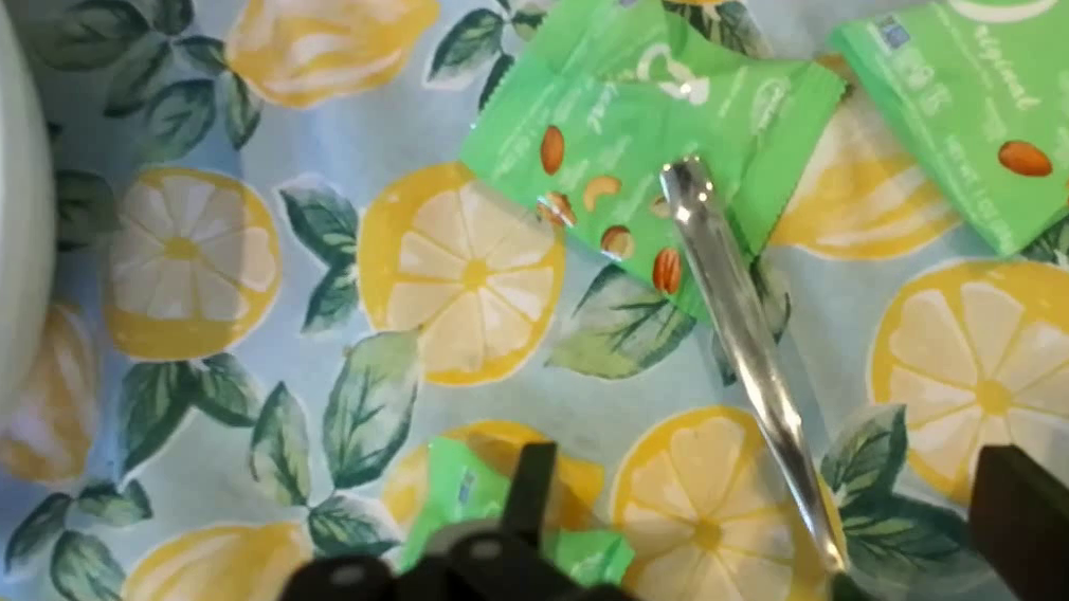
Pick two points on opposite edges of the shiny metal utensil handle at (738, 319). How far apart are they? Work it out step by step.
True size ≈ 13.7 cm
Edge pixels: (676, 162), (838, 570)
Apparent size = √((838 - 676)² + (570 - 162)²) = 439 px
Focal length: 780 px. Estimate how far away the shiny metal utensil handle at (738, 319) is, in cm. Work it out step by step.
Distance = focal length · true size / apparent size = 780 · 13.7 / 439 = 24.3 cm
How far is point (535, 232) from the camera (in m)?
0.267
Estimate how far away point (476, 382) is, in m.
0.267
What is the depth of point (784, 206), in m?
0.249
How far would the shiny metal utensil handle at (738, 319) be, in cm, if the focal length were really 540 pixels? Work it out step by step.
Distance = focal length · true size / apparent size = 540 · 13.7 / 439 = 16.9 cm
